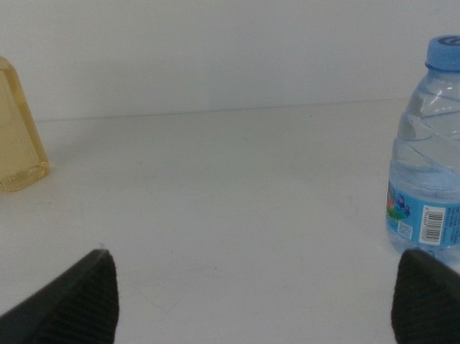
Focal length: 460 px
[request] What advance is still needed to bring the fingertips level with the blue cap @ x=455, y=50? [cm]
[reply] Looks like 18.0cm.
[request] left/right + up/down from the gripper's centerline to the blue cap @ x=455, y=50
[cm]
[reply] The move is 12.6cm right and 4.1cm up.
